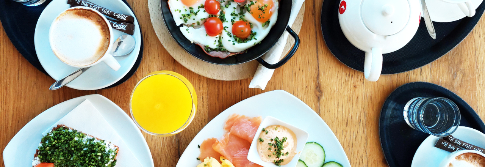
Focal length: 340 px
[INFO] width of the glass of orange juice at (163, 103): 9 centimeters
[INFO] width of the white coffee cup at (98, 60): 10 centimeters
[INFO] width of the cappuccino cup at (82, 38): 10 centimeters
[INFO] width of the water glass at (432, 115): 5 centimeters
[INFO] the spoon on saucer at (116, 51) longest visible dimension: 13 centimeters
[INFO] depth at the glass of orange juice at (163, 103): 44 centimeters
